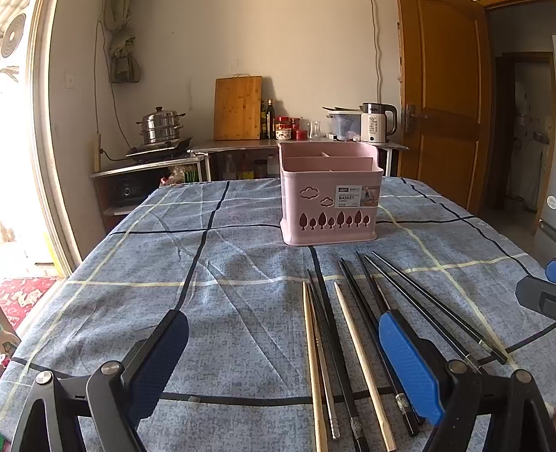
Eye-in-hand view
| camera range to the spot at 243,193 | 62cm |
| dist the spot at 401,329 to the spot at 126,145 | 204cm |
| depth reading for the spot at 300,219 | 38cm |
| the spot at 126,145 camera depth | 165cm |
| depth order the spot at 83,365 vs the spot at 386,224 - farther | The spot at 386,224 |
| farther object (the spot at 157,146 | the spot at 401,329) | The spot at 157,146 |
